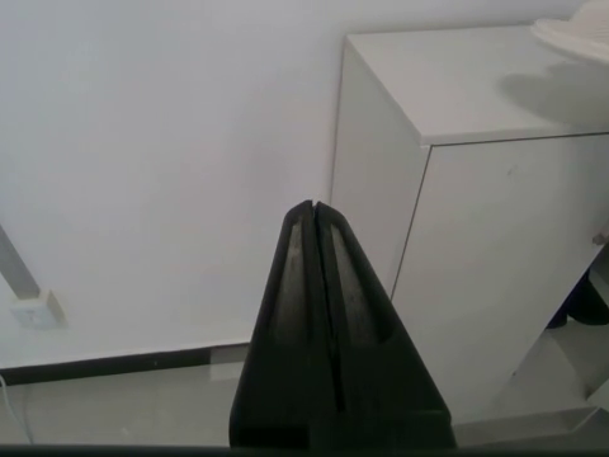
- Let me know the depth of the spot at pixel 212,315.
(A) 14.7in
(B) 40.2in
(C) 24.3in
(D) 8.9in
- B
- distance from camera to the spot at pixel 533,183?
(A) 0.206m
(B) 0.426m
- B
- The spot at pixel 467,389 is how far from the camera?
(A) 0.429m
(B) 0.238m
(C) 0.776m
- C
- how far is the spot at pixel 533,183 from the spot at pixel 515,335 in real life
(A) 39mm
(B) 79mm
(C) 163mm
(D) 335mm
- D
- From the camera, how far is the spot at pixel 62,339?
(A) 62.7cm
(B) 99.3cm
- B
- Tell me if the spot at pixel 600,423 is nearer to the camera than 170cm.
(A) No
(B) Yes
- B
